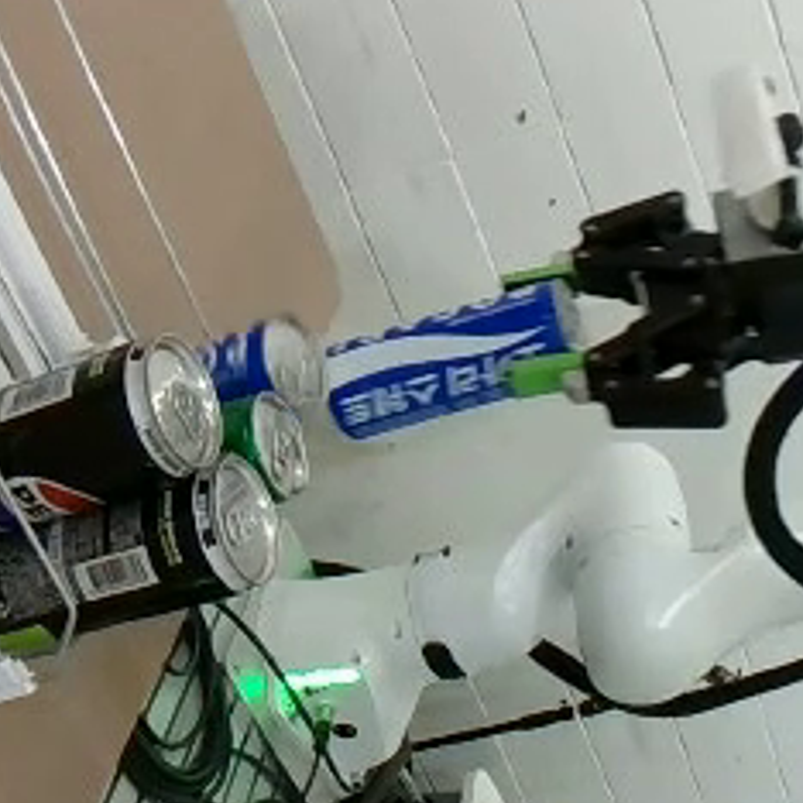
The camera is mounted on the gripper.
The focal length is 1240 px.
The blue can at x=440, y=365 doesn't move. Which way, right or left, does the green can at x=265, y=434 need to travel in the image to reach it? right
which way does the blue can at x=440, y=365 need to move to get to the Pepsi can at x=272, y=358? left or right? left
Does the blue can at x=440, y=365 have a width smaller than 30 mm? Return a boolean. false
